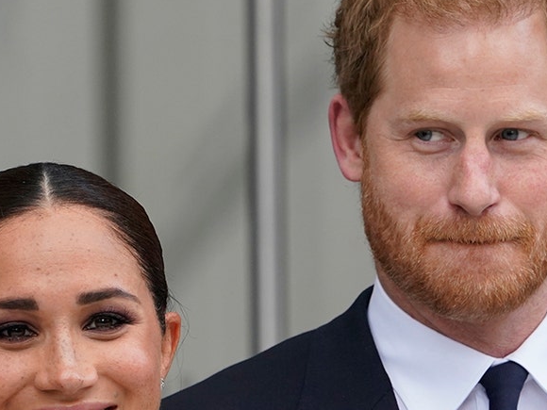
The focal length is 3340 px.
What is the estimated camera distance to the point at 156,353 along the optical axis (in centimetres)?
424

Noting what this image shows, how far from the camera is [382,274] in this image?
4.79 meters

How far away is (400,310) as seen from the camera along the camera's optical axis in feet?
15.6

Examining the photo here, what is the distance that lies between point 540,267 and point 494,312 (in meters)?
0.09

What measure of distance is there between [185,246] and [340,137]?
118 inches

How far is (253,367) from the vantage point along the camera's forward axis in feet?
15.9

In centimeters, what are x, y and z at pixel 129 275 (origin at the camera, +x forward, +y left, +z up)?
(417, 18, -9)

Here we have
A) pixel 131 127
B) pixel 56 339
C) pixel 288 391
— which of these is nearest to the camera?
pixel 56 339

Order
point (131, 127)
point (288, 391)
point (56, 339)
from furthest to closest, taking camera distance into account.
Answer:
1. point (131, 127)
2. point (288, 391)
3. point (56, 339)

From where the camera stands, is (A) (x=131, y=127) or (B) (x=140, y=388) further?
(A) (x=131, y=127)

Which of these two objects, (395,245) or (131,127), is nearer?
(395,245)

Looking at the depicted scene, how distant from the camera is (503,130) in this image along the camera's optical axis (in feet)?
14.8

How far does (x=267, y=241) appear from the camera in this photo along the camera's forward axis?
7.93 meters

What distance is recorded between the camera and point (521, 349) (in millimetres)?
4667

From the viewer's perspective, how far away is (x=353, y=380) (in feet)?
15.5

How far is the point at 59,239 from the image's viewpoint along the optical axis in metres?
4.10

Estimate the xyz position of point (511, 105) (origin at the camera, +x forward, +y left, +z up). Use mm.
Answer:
(4471, -318, 134)

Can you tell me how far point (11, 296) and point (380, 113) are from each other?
804mm

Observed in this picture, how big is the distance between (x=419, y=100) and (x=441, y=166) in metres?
0.09

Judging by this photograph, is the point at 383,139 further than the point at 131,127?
No

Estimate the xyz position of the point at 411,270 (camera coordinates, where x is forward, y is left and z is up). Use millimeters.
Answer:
(4512, -187, -88)

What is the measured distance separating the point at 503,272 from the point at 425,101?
25 cm

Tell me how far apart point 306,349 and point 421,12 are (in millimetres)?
585
